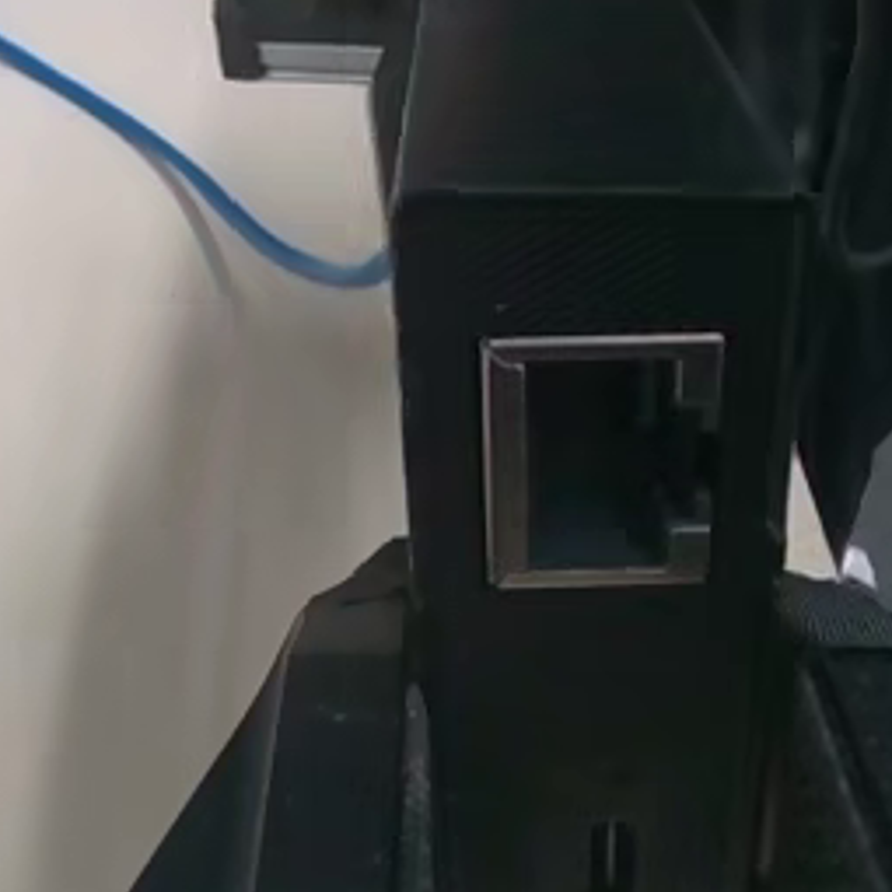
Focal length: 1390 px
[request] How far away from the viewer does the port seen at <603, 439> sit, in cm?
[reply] 8
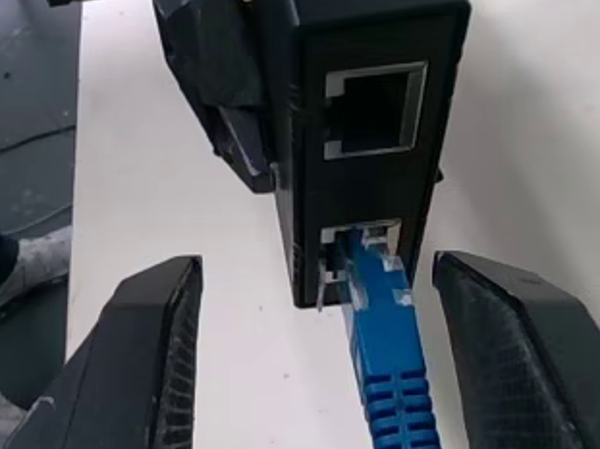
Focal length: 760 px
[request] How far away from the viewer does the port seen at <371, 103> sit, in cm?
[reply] 10
